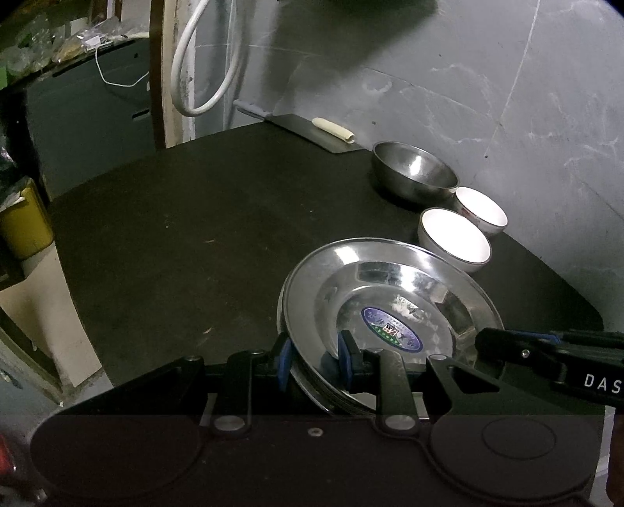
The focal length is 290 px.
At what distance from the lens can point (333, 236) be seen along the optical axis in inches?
11.68

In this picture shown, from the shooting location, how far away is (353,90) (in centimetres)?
43.6

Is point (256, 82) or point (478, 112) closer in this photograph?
point (478, 112)

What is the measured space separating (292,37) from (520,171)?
475 mm

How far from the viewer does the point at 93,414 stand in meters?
0.051

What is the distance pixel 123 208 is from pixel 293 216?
0.645 feet

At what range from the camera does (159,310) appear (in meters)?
0.203

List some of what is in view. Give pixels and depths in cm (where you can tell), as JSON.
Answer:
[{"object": "dark table", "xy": [194, 233], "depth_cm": 26.6}, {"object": "cleaver", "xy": [307, 130], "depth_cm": 48.3}, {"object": "white hose", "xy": [177, 70], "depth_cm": 39.6}, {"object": "yellow container", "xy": [23, 226]}]

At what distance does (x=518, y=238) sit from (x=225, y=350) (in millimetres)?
437

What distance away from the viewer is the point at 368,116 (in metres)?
0.448

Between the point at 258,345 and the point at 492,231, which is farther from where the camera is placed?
the point at 492,231

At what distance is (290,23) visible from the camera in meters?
0.418

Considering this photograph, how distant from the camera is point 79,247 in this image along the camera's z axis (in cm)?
22.4

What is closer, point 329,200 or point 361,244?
point 361,244

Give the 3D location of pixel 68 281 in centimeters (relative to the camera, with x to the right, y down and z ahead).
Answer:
(-22.8, 1.3, 19.6)

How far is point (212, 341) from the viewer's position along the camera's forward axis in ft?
0.643

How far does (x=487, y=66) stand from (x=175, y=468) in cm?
47.7

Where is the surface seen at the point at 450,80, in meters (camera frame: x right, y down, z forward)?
(0.197, -0.273, 0.327)
